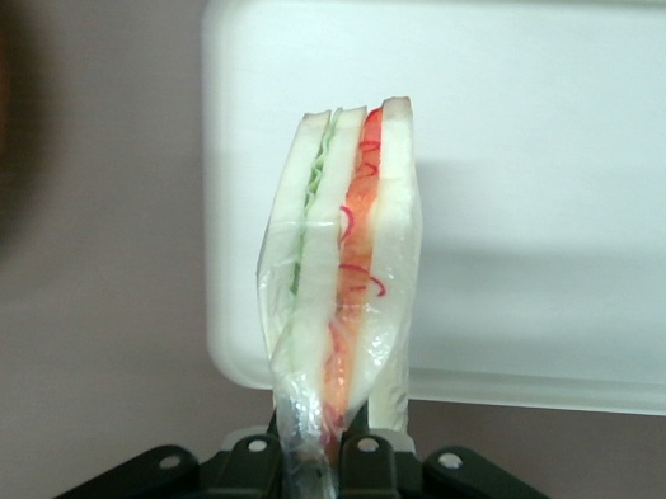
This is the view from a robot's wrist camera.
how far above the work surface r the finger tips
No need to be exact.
I'd estimate 17 cm.

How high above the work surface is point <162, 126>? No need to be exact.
Its height is 0 cm.

